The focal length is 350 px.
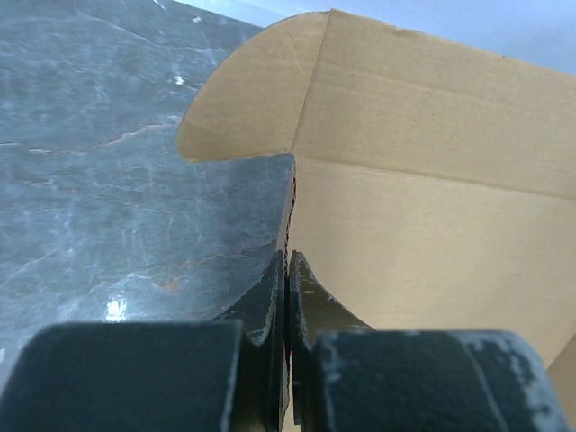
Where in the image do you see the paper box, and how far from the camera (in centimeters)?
(432, 226), 18.1 centimeters

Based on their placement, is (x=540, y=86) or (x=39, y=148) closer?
(x=540, y=86)

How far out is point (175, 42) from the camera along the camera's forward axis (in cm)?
33.0

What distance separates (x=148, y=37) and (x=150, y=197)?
15.0 centimetres

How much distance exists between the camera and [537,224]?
192mm

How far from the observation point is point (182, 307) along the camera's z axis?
30.0cm

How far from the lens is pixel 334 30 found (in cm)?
12.3

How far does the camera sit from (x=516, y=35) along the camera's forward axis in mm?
376

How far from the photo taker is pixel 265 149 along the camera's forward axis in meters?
0.15

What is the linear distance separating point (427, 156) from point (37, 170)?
293mm

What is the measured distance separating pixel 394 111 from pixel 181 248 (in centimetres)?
22.4

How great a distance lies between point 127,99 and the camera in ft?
1.01

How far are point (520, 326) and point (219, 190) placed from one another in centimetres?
25.6

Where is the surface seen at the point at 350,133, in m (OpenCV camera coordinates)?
(0.024, -0.035, 0.148)

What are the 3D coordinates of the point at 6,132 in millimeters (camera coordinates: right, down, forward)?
(-228, -67, 278)

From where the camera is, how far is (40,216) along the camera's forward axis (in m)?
0.28

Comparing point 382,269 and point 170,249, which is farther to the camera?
point 170,249

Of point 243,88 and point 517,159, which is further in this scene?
point 517,159
